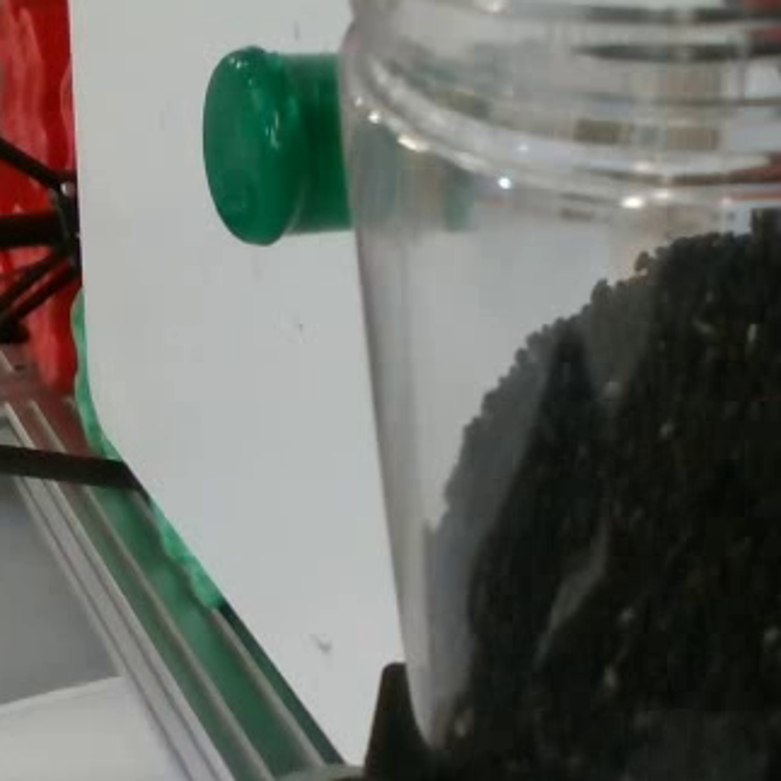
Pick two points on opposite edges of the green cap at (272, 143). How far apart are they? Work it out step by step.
True span ≈ 3.4 cm
Endpoints: (265, 50), (280, 238)
Apparent span = √((280 − 265)² + (238 − 50)²) = 189 px
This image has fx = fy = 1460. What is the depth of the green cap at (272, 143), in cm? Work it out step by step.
Depth = focal length × true span ÷ apparent span = 1460 × 3.4 ÷ 189 = 26.3 cm
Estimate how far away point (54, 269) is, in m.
0.900
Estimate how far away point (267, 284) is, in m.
0.548
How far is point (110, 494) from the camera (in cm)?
100.0
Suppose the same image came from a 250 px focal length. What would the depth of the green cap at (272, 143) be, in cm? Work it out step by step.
Depth = focal length × true span ÷ apparent span = 250 × 3.4 ÷ 189 = 4.5 cm
